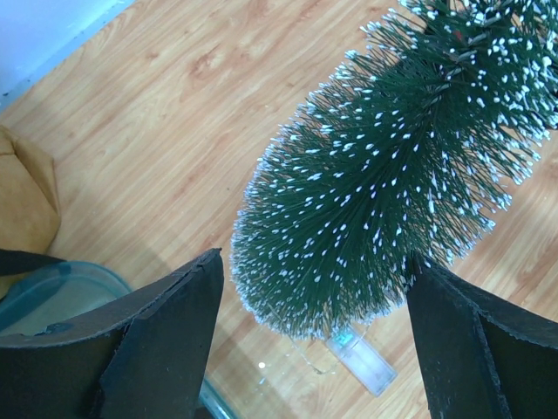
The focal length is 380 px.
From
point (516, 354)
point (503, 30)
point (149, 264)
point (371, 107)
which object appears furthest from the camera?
point (149, 264)

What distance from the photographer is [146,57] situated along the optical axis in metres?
0.534

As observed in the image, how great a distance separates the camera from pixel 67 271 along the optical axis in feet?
1.263

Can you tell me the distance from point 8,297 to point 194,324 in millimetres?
357

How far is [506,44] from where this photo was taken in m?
0.098

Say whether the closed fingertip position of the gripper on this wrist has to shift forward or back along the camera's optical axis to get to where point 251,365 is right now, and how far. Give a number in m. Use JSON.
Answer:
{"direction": "forward", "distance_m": 0.270}

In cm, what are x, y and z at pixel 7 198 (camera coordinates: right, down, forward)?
(-28.0, -1.1, 41.8)

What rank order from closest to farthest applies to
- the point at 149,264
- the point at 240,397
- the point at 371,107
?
the point at 371,107
the point at 240,397
the point at 149,264

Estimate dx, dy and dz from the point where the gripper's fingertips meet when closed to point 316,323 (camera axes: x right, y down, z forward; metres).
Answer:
(0.001, 0.026, 0.000)

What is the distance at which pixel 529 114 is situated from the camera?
104mm

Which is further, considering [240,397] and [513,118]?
[240,397]

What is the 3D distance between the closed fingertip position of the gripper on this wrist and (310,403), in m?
0.317

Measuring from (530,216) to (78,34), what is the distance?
0.645 m

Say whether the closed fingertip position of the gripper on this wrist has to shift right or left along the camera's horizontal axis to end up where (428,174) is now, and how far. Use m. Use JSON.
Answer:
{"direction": "right", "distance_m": 0.035}

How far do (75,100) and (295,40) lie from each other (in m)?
0.306

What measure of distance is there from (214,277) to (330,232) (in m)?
0.044

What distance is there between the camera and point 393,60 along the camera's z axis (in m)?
0.116

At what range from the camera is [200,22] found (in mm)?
537

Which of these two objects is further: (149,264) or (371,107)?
(149,264)

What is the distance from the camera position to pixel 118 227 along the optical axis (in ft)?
1.573

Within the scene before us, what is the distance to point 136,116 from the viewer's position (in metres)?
0.514

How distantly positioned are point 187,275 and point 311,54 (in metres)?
0.455

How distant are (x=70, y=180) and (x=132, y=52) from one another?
19.2 cm

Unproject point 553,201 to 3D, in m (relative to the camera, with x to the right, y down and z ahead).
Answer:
(0.325, -0.010, 0.414)

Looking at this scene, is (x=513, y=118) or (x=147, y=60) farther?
(x=147, y=60)

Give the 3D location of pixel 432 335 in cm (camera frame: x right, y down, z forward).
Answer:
(4.6, 3.8, 10.9)

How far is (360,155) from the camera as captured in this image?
0.403 ft
